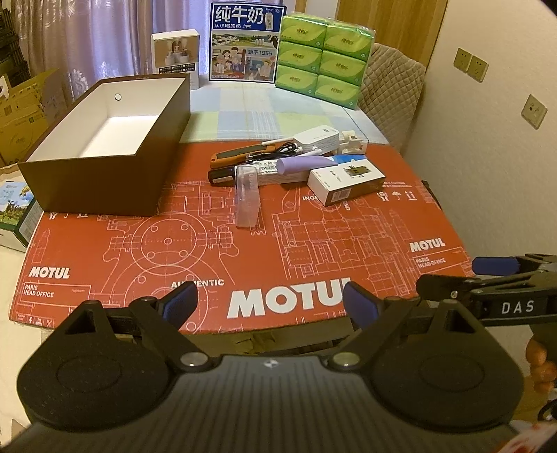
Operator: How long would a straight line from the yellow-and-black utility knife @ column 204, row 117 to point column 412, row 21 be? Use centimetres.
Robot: The camera can't see the yellow-and-black utility knife from here.
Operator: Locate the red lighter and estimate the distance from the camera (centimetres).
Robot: This photo doesn't show any red lighter.
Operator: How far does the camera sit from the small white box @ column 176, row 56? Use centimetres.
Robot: Close to 60.0 centimeters.
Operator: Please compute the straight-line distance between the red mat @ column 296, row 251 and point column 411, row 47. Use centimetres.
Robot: Looks like 105.5 centimeters.
